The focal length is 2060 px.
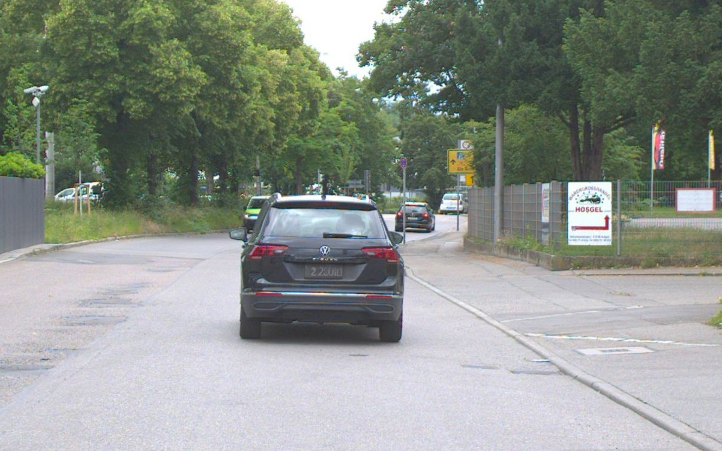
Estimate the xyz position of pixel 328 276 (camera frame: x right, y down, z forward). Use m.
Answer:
(-0.35, 0.54, 21.77)

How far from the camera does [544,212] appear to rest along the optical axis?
156 ft

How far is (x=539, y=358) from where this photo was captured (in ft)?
68.6

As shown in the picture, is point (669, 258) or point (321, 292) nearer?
point (321, 292)

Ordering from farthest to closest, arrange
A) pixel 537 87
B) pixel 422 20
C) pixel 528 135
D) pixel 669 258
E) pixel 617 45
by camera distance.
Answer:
pixel 422 20
pixel 528 135
pixel 537 87
pixel 617 45
pixel 669 258

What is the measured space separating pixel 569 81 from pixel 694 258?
10.0 metres

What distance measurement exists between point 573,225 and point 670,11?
472 centimetres

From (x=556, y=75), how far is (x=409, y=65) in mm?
14240

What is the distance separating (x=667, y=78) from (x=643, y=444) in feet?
92.7

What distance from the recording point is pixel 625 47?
142ft

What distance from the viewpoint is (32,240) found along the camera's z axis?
52.8 metres

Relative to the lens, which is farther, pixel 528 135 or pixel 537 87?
pixel 528 135

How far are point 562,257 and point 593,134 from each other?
33.8 feet

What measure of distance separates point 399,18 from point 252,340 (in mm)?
45200

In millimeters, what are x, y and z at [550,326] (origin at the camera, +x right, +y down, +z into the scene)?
(2338, 1241, 25446)

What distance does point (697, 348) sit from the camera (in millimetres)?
21446

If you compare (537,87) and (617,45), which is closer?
(617,45)

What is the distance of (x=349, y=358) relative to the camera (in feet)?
66.2

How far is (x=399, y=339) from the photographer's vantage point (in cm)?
2345

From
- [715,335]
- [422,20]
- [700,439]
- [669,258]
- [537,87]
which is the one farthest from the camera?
[422,20]

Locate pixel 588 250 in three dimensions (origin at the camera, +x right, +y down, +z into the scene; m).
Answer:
(4.58, 0.51, 41.57)

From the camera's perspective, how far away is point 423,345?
22.7 meters

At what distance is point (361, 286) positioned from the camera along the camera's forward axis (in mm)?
21660
